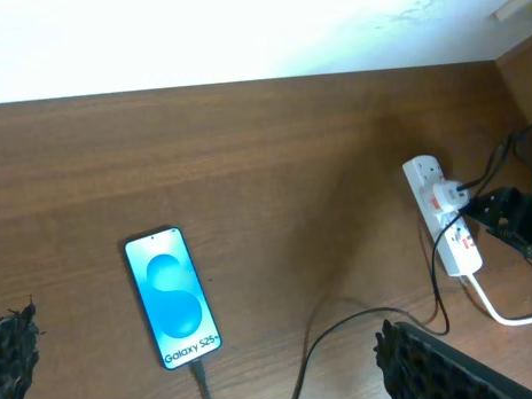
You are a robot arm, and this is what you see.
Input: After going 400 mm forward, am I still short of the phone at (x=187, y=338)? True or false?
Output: false
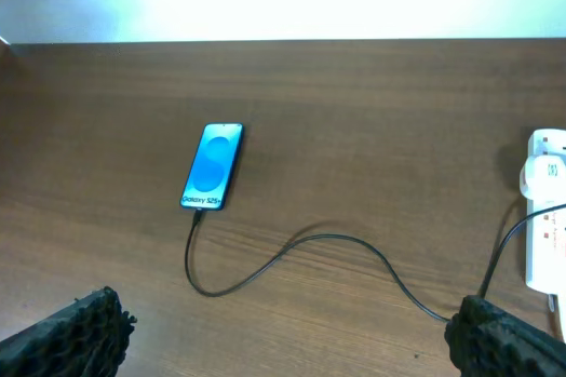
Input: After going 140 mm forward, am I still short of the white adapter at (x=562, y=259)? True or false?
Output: true
